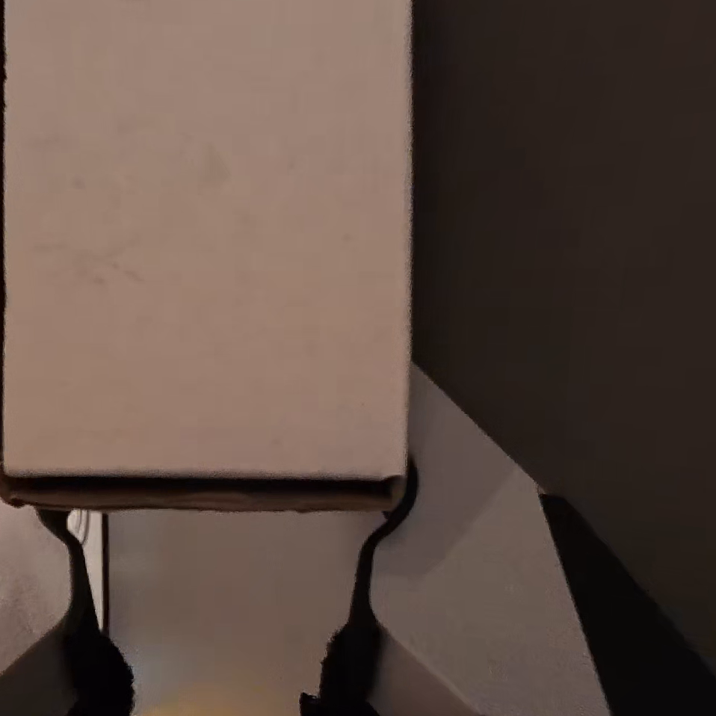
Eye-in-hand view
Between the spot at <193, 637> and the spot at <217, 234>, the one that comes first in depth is the spot at <217, 234>.
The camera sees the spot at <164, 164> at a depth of 7.1 cm.
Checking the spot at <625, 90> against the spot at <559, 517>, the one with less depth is the spot at <559, 517>.
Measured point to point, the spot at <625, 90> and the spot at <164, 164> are 8.2 cm apart.
